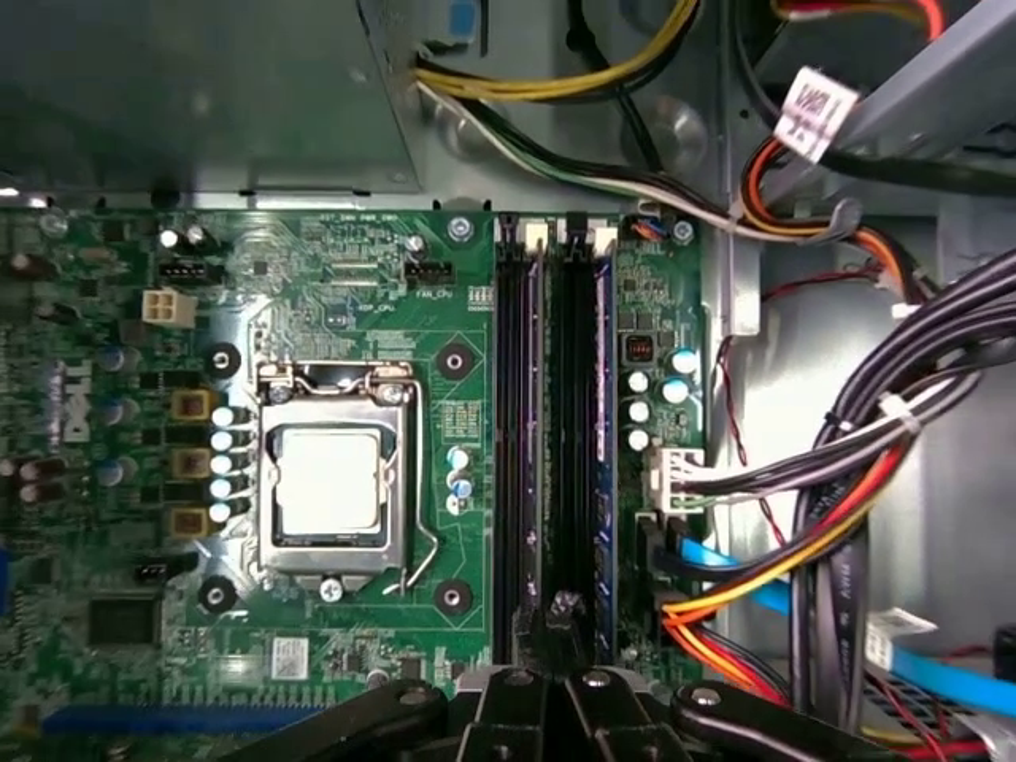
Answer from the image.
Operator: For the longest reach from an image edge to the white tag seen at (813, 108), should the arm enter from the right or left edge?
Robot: left
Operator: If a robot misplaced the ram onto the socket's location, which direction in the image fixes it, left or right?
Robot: right
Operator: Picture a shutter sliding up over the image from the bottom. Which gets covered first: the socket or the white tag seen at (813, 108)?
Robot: the socket
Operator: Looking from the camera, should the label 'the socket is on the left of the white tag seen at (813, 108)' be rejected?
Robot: no
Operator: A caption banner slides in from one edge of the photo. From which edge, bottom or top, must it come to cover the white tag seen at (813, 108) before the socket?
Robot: top
